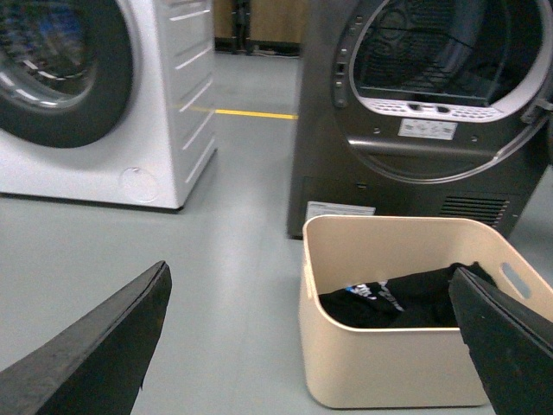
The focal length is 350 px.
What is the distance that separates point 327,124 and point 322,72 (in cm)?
11.2

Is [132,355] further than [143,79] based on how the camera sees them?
No

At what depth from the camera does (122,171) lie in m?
0.955

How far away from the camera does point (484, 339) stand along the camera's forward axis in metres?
0.085

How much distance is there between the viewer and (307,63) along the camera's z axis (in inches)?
28.66

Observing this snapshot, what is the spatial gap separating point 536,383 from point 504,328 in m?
0.012

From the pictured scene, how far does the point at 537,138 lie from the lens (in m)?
0.774

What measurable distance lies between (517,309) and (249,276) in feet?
2.562

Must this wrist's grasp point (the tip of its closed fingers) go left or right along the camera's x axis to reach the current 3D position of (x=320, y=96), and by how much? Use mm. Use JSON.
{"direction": "right", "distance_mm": 86}

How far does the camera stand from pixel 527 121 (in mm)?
762

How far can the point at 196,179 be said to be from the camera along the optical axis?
115.1 cm

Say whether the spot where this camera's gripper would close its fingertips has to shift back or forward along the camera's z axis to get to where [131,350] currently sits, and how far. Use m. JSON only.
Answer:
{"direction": "back", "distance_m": 0.023}

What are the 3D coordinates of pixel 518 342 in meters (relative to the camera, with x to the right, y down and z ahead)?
(0.053, 0.029, 0.075)

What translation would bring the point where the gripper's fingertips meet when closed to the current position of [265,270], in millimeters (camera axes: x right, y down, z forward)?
(-36, 125, 759)

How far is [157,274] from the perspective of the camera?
0.091 m

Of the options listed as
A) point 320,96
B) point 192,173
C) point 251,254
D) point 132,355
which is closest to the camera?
point 132,355

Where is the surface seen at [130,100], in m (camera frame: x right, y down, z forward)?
(-0.366, -0.282, 0.864)

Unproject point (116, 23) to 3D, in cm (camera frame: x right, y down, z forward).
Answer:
(-35.5, -41.8, 75.7)

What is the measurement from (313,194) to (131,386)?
0.807 meters

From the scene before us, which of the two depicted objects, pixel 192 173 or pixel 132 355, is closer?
pixel 132 355

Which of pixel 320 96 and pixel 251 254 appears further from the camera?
pixel 251 254

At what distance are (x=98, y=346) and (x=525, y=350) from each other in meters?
0.089

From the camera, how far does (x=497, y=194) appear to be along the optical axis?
84.7 cm

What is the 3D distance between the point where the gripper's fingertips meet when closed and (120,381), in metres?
0.055

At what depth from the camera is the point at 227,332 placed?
68.6 cm

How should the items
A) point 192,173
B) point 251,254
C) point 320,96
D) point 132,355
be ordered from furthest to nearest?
point 192,173 → point 251,254 → point 320,96 → point 132,355

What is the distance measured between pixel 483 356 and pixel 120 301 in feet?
0.293
